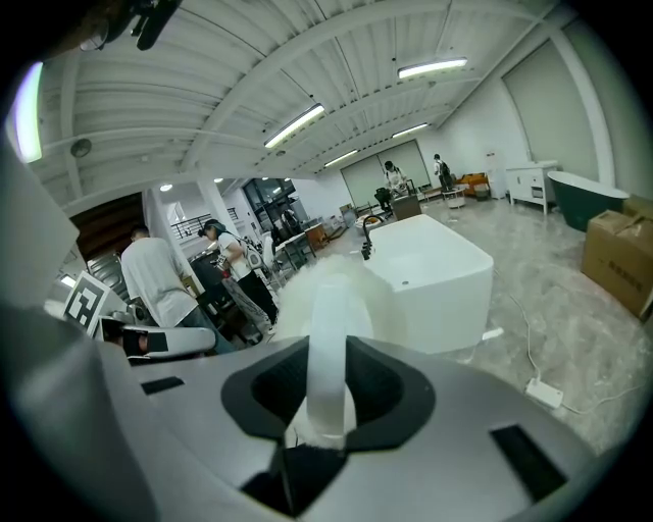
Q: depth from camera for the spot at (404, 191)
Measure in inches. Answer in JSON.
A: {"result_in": 117.4}
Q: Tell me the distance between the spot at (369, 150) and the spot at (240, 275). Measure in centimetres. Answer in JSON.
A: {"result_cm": 649.8}
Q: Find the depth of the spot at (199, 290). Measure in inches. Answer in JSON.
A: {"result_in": 76.7}
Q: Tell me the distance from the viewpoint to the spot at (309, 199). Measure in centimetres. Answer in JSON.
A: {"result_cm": 681.4}
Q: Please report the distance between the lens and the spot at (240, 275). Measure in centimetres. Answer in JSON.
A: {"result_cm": 157.6}
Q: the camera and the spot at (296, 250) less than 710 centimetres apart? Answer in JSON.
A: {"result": true}
